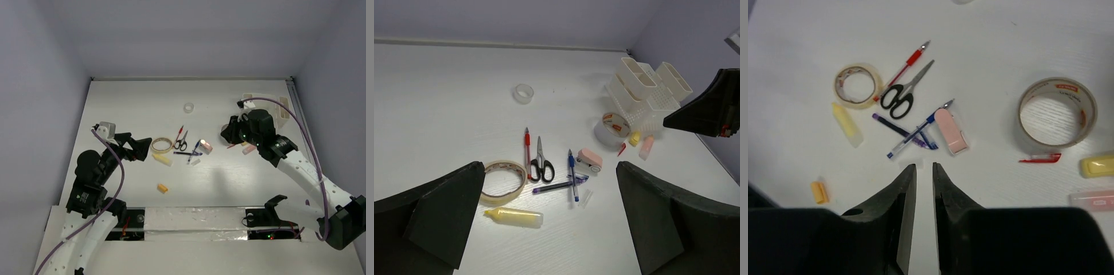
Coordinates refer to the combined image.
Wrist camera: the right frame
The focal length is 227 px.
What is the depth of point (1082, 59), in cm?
29.3
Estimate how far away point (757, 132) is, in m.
0.502
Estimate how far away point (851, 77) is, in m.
0.424
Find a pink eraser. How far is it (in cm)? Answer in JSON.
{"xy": [949, 129], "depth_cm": 30.9}
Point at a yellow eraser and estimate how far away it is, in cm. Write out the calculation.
Pixel: (1097, 166)
Edges: (1097, 156), (1098, 176)
Size in pixels = √((1098 - 1097)² + (176 - 156)²) = 20 px
Real size ≈ 2.3 cm
Depth = focal length × real size / size in pixels = 227 × 2.3 / 20 = 26.1 cm
